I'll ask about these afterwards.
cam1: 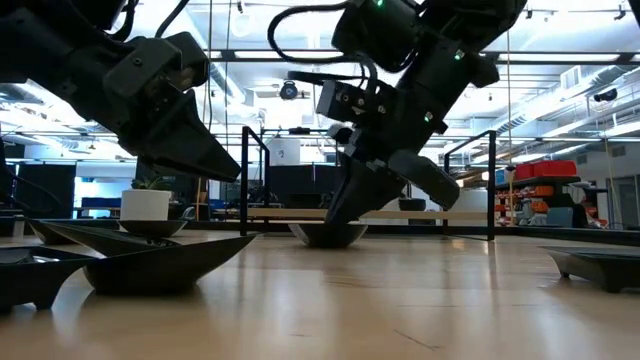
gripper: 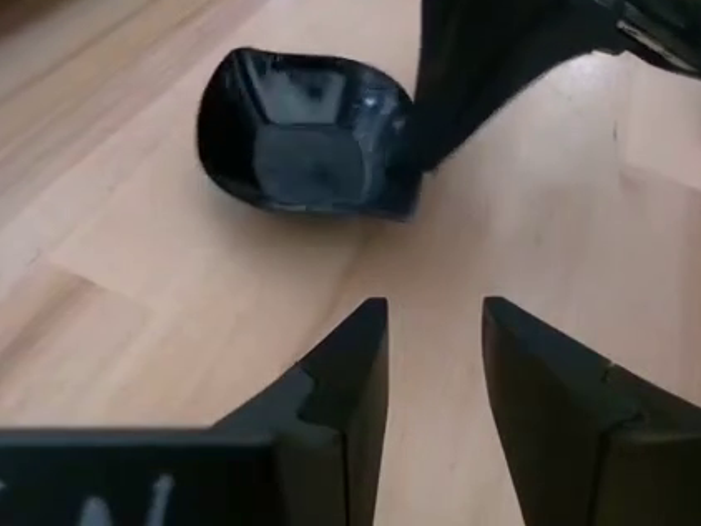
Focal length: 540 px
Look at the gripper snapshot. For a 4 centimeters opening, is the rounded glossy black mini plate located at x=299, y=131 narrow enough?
No.
